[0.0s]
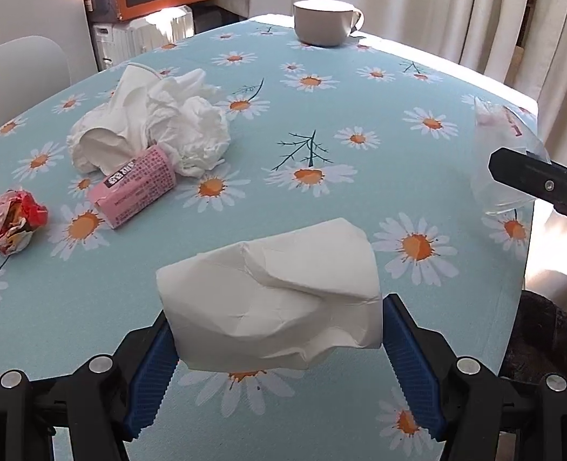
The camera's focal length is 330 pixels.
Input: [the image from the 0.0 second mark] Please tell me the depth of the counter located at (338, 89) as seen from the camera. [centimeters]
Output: ~36.7 cm.
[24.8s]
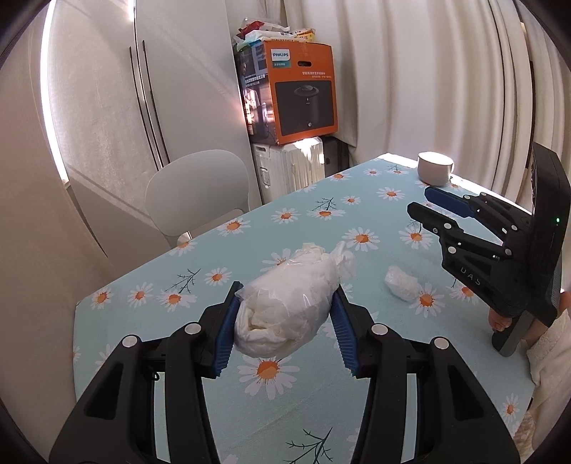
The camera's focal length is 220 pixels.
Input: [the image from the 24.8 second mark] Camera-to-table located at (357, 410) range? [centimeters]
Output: ~14.5 cm.
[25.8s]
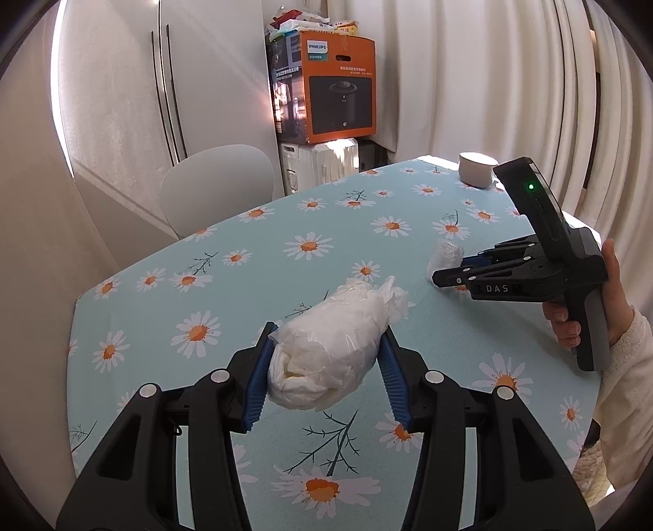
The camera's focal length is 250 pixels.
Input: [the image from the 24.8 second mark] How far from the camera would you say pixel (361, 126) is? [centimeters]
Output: ~107.5 cm.
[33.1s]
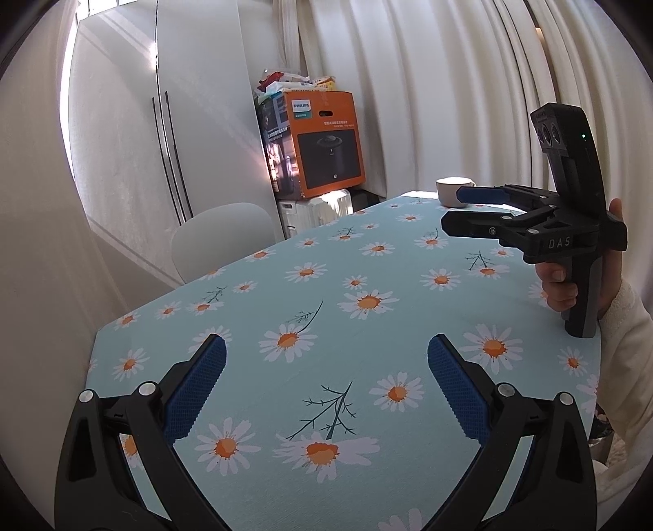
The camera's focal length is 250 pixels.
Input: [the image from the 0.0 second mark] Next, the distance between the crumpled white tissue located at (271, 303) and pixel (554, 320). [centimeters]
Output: ~61.3 cm.
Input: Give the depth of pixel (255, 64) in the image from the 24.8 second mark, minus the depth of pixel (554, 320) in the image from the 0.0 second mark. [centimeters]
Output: 36.5 cm.
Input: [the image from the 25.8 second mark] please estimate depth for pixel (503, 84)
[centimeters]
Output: ~56.7 cm.
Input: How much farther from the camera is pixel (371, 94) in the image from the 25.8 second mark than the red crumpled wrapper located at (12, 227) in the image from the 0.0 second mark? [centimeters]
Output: 84.3 cm.
